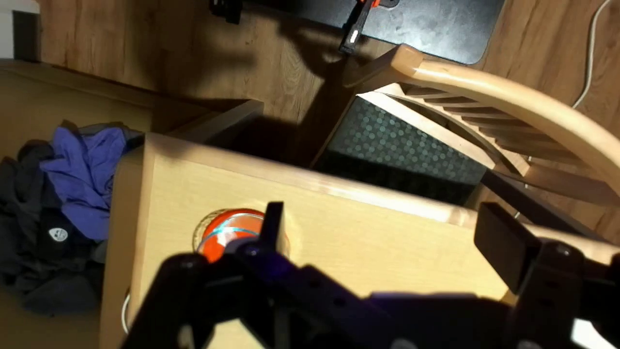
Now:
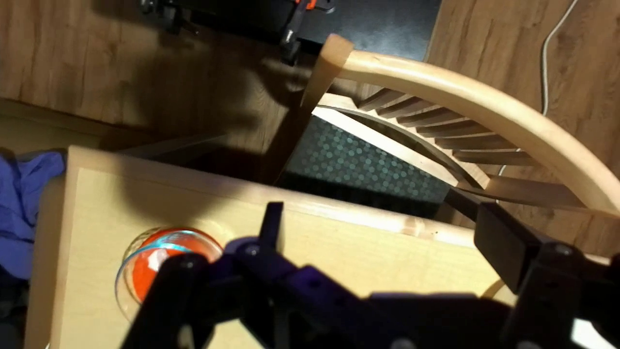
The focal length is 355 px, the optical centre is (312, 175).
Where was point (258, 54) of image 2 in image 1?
[295, 23]
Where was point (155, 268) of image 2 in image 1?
[223, 244]
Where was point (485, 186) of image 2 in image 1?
[524, 173]
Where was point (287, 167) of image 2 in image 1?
[330, 146]
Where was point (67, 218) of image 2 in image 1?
[144, 198]
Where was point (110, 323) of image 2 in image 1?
hidden
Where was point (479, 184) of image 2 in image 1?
[518, 171]
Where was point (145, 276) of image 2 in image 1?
[214, 249]
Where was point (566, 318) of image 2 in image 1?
on the gripper
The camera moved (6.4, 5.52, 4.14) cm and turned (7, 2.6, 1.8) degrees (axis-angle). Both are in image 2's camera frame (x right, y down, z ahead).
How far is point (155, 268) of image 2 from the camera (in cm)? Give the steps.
Match in image 1: (223, 244)
Lens distortion: small
With the camera's turn undone = (223, 244) rotated by (-7, -2.6, -1.8) degrees = (205, 295)
Parallax in x = 205 - 155 = 50 px
Pixels from centre = 205 - 312 = -107 px
Depth = (focal length * move right - pixels from centre * move ahead) / parallax = (355 * 6.4 - (-107) * 4.14) / 50 = (2272 - (-442.98)) / 50 = 2714.98 / 50 = 54.3 cm
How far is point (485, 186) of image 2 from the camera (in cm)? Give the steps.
Match in image 1: (524, 173)
Lens distortion: small
With the camera's turn undone = (524, 173) rotated by (-7, -2.6, -1.8) degrees = (504, 210)
Parallax in y = 210 - 186 = 24 px
Pixels from centre = 210 - 175 = 35 px
Depth = (focal length * move down - pixels from centre * move ahead) / parallax = (355 * 5.52 - 35 * 4.14) / 24 = (1959.6 - 144.9) / 24 = 1814.7 / 24 = 75.6 cm
